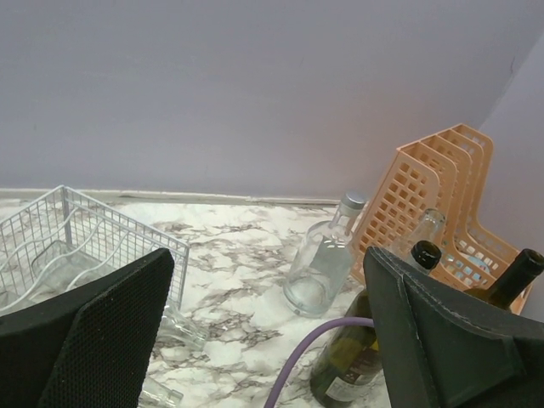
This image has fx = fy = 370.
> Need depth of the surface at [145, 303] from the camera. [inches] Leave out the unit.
4.7
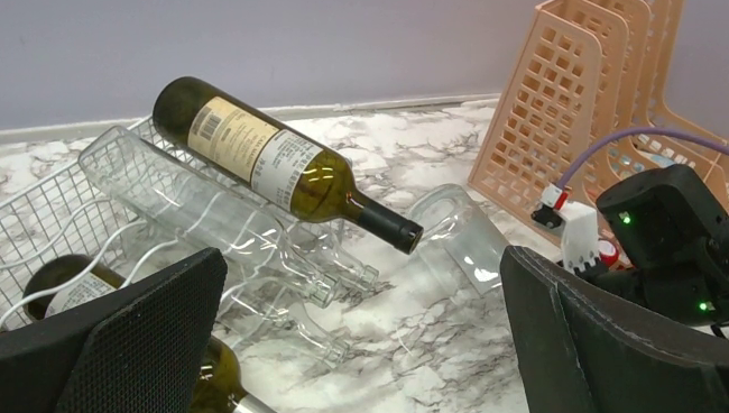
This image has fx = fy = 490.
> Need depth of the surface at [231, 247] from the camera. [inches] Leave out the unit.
16.6
